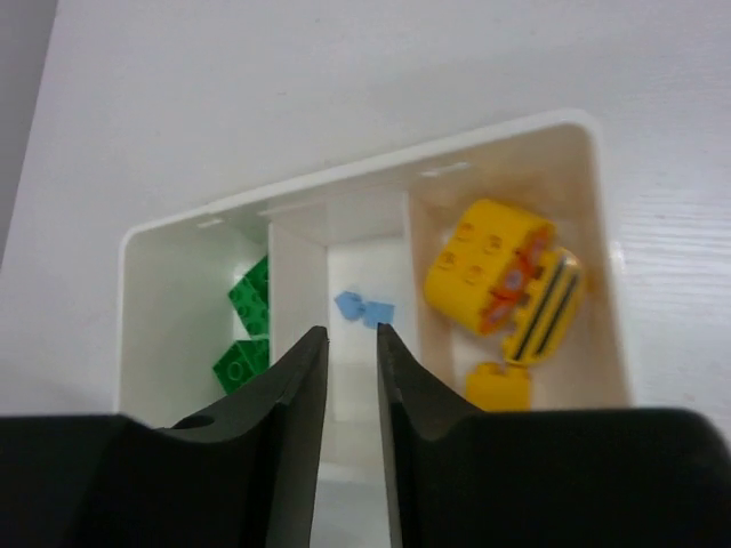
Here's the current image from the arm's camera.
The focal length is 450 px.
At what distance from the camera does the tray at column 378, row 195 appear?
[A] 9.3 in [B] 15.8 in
[A] 9.3 in
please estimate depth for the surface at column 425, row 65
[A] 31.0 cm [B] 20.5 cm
[A] 31.0 cm
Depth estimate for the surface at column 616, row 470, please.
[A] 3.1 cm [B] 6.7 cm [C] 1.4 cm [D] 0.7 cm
[A] 3.1 cm
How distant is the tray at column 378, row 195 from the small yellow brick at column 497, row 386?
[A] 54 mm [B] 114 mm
[B] 114 mm
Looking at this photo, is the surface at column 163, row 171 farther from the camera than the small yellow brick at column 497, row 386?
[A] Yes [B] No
[A] Yes
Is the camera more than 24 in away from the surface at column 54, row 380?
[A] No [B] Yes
[A] No
